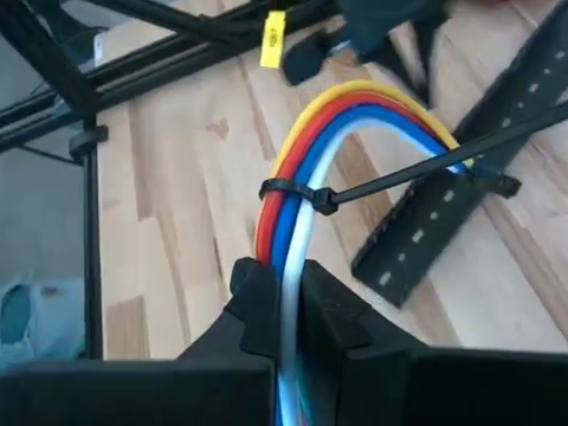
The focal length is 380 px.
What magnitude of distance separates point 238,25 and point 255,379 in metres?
0.56

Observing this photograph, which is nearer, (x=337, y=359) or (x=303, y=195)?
(x=337, y=359)

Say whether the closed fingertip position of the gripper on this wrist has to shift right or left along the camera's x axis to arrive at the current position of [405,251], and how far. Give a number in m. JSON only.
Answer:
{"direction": "right", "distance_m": 0.109}

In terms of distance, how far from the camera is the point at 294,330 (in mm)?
88

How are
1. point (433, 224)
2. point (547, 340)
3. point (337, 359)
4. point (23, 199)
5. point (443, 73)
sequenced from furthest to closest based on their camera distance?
point (23, 199), point (443, 73), point (433, 224), point (547, 340), point (337, 359)

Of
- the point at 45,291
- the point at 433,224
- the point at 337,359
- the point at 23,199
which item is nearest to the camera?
the point at 337,359

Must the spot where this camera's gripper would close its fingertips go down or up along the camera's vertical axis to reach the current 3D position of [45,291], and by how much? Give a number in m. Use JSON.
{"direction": "down", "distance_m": 0.101}

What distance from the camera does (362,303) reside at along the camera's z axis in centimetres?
7.8

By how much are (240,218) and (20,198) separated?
167.8cm

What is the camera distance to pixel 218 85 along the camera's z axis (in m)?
0.52

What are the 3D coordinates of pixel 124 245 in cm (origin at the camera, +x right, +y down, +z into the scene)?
(-18.5, 3.8, 42.8)

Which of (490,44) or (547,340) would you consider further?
(490,44)

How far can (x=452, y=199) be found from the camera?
1.224ft

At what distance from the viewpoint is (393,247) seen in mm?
360

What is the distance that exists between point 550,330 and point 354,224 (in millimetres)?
173

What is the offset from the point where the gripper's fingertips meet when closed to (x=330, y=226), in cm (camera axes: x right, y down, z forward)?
(4.5, -0.5, 27.8)

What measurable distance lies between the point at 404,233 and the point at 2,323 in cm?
56.9

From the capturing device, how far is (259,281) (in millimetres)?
88

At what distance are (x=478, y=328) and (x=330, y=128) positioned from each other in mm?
277

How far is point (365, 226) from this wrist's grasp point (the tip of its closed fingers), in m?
0.28

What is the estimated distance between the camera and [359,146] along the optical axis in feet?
1.40

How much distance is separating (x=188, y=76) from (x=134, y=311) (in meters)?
0.34

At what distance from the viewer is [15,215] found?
158.3 centimetres

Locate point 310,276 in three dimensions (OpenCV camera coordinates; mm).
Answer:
(6, 15, 92)

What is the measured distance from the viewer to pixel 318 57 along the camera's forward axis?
0.32m

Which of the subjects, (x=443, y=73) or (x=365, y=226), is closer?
(x=365, y=226)

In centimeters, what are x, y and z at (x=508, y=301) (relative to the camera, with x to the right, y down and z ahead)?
(18.0, 7.1, 32.5)
